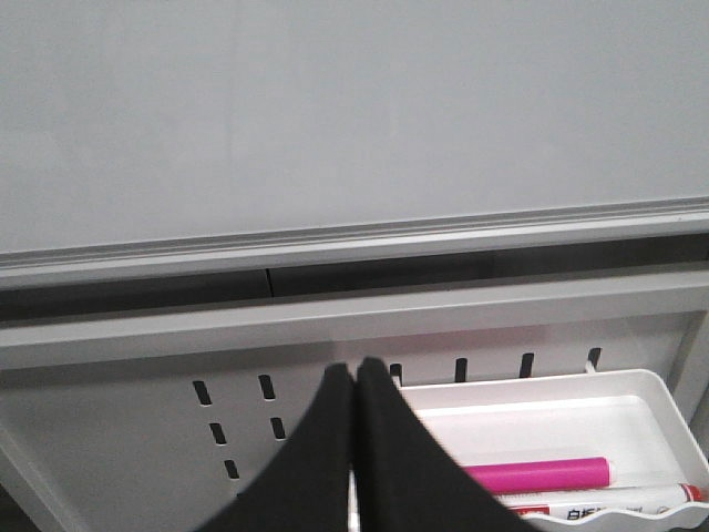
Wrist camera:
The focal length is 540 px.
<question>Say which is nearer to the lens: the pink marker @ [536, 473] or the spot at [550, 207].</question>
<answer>The spot at [550, 207]</answer>
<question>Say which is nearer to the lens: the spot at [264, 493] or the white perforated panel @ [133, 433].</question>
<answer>The spot at [264, 493]</answer>
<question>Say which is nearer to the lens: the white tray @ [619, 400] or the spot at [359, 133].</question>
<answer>The spot at [359, 133]</answer>
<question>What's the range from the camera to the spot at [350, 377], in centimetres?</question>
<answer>10.4 centimetres</answer>
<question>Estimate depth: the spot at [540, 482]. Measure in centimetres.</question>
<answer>29.4 centimetres</answer>
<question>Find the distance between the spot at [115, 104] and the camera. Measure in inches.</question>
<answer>8.4 inches</answer>
